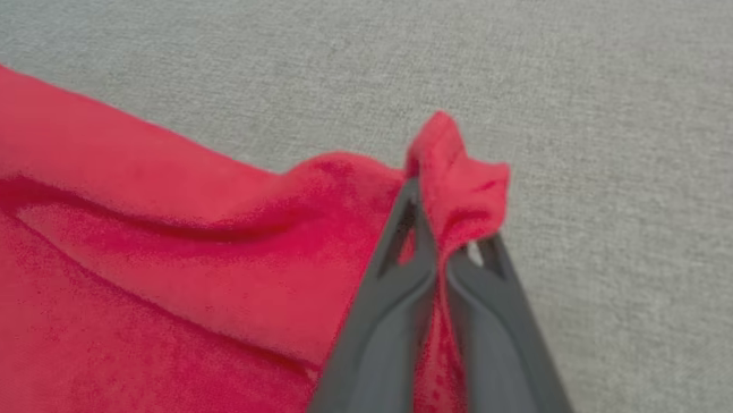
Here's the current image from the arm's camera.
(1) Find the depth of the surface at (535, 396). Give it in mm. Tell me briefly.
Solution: It's about 62 mm away.
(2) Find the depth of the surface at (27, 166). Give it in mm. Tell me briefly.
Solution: It's about 146 mm away.
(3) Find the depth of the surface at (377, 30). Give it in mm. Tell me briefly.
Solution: It's about 244 mm away.
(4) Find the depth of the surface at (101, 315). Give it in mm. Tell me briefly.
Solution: It's about 154 mm away.
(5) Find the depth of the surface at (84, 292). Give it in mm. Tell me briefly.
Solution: It's about 159 mm away.
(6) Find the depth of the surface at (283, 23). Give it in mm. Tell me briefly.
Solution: It's about 256 mm away.
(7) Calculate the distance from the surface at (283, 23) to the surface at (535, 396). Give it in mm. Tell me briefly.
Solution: That's roughly 228 mm.
